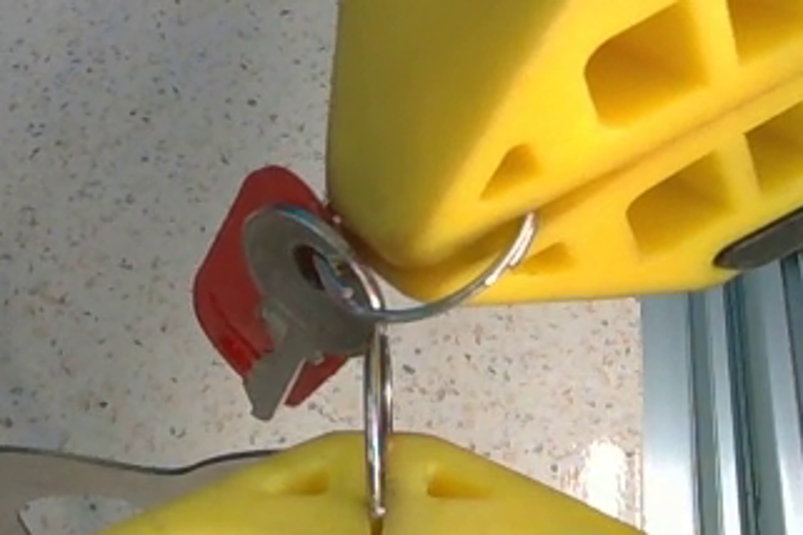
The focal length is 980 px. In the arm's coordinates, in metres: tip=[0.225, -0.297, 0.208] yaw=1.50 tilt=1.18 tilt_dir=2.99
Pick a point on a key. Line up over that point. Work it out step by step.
Key: at (246, 298)
Where the gripper would land: below the image
Offset right in the image ≈ -0.014 m
Offset up in the image ≈ 0.021 m
Image right, in the arm's axes = (cos(yaw), sin(yaw)) = (cos(1.50), sin(1.50)) = (0.071, 0.997)
Image up, in the arm's axes = (-sin(yaw), cos(yaw)) = (-0.997, 0.071)
Move = offset right × image right + offset up × image up = -0.014 × (0.071, 0.997) + 0.021 × (-0.997, 0.071) = (-0.022, -0.012) m
Goal = tip + move = (0.225, -0.297) + (-0.022, -0.012) = (0.203, -0.309) m
Distance to move = √((-0.022)² + (-0.012)²) = 0.025 m
Lined up before moving (within 0.02 m)? 0.025 ≥ 0.02, so no
